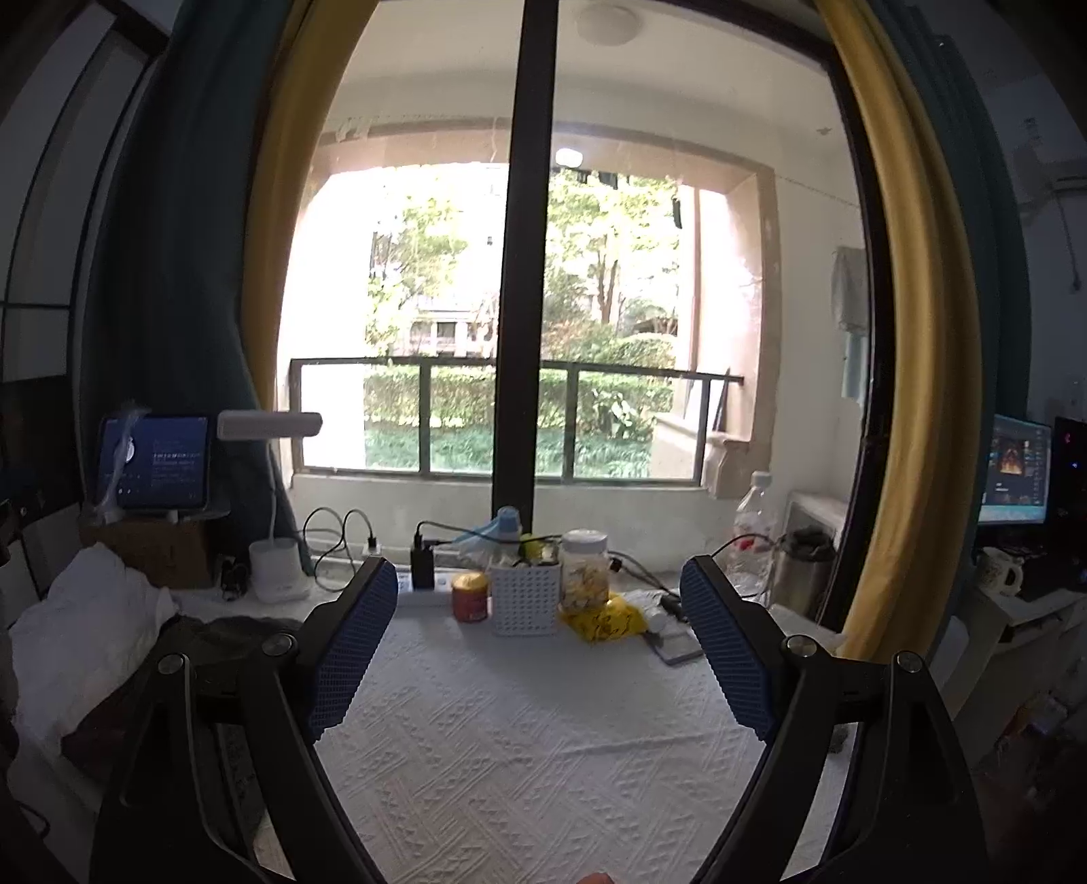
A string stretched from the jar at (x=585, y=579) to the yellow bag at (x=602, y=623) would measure 6.7 cm.
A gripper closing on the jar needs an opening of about 6.7 cm.
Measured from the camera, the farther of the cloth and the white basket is the white basket.
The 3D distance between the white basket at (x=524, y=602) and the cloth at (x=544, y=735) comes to 20.5 cm.
